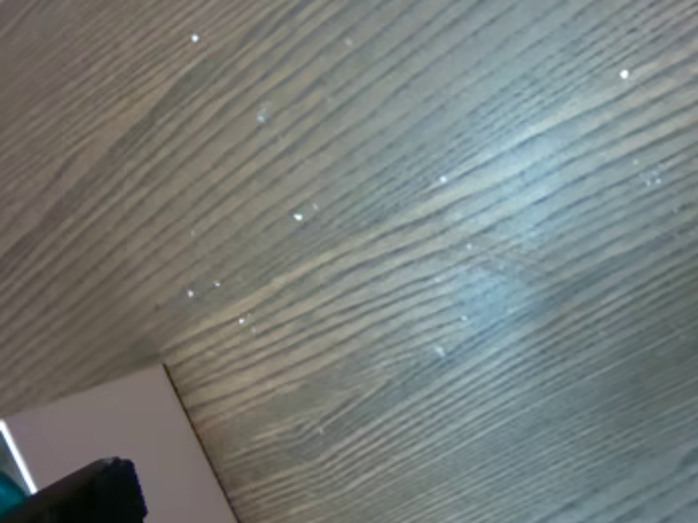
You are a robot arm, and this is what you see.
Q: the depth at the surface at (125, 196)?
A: ~38.0 centimeters.
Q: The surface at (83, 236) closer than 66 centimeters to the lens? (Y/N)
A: Y.
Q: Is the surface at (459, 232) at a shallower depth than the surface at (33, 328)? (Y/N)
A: Y.
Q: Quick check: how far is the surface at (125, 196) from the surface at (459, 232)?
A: ~18.9 centimeters.
